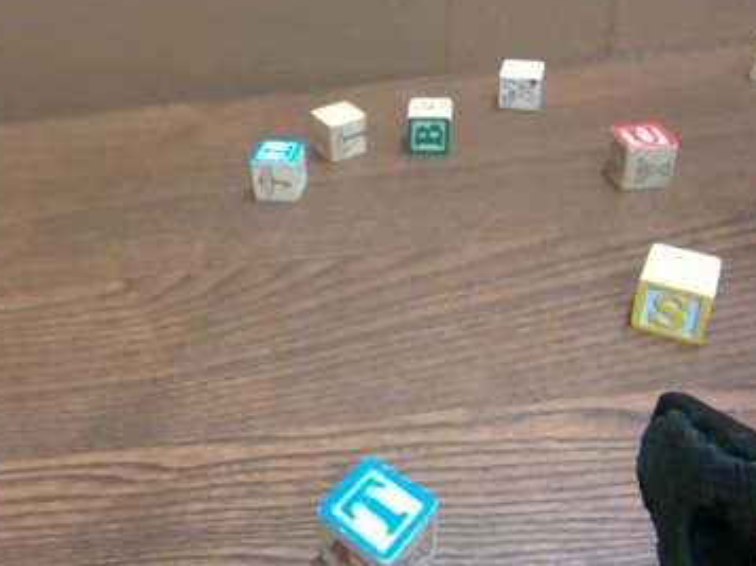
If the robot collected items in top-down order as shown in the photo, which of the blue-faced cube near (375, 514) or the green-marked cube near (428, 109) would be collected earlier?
the green-marked cube
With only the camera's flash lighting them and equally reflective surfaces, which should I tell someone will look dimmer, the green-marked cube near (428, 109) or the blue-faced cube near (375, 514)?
the green-marked cube
